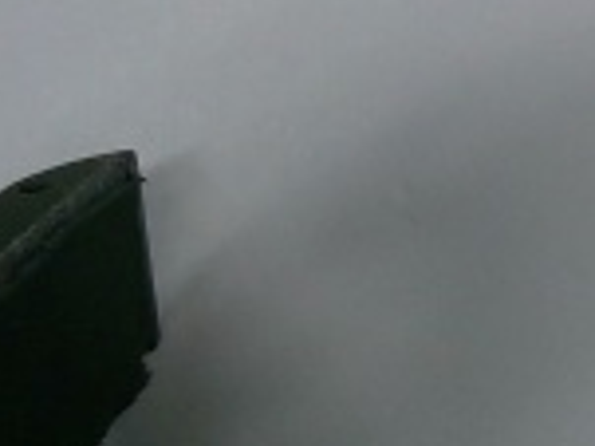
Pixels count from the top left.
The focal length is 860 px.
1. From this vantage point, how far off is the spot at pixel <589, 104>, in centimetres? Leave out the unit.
10.8
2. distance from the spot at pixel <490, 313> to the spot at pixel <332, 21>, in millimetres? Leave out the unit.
46
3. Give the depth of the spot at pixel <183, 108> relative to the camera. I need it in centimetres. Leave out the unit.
12.1
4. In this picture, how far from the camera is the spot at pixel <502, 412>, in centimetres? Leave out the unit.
10.0
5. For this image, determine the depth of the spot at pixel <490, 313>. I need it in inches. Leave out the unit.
4.1
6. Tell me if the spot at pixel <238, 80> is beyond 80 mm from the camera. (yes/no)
Yes.
